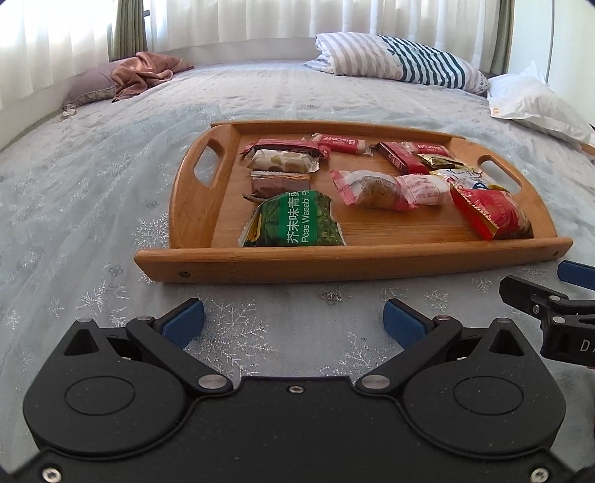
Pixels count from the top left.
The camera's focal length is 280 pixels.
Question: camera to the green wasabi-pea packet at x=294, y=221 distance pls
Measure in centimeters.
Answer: 17.9

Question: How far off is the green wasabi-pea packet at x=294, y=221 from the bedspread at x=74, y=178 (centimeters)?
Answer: 30.7

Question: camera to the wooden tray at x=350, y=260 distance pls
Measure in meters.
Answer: 0.160

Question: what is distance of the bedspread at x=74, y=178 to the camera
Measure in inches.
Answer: 10.6

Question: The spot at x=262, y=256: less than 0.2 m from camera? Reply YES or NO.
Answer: YES

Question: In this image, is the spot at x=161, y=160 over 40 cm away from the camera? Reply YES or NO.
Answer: NO

